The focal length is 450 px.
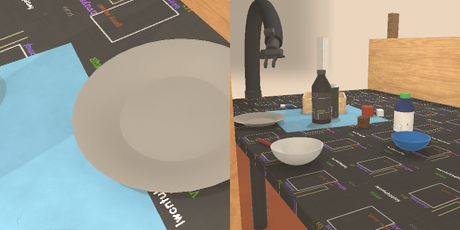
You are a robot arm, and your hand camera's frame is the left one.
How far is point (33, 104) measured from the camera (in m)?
0.442

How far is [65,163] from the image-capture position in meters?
0.388

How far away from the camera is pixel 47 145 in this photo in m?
0.405

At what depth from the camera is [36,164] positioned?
392 millimetres

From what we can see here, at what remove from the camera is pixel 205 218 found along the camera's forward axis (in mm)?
331
